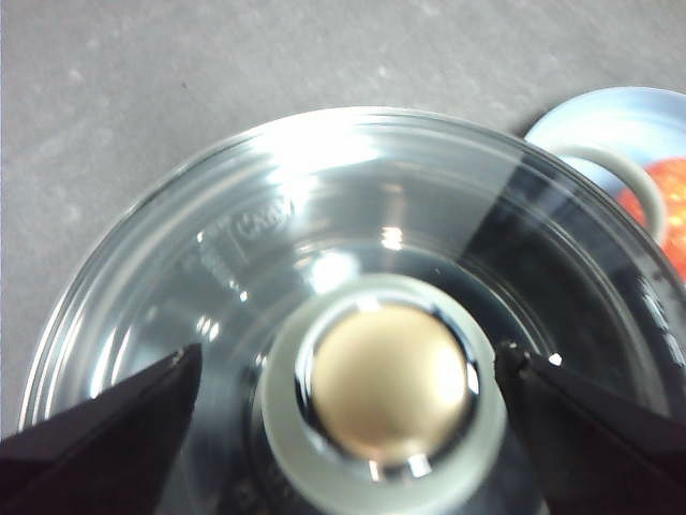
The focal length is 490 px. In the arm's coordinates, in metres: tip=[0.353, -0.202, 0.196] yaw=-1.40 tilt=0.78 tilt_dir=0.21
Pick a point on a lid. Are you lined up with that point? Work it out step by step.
Lid: at (319, 219)
Going straight down, the gripper lands at: (350, 356)
Offset right in the image ≈ -0.018 m
Offset up in the image ≈ 0.082 m
Image right, in the arm's axes = (cos(yaw), sin(yaw)) = (cos(-1.40), sin(-1.40)) = (0.170, -0.985)
Image up, in the arm's axes = (-sin(yaw), cos(yaw)) = (0.985, 0.170)
Move = offset right × image right + offset up × image up = -0.018 × (0.170, -0.985) + 0.082 × (0.985, 0.170) = (0.078, 0.032) m
Goal = tip + move = (0.353, -0.202) + (0.078, 0.032) = (0.431, -0.170) m
Distance to move = √(0.078² + 0.032²) = 0.084 m
Lined up (within 0.02 m)? 0.084 ≥ 0.02, so no
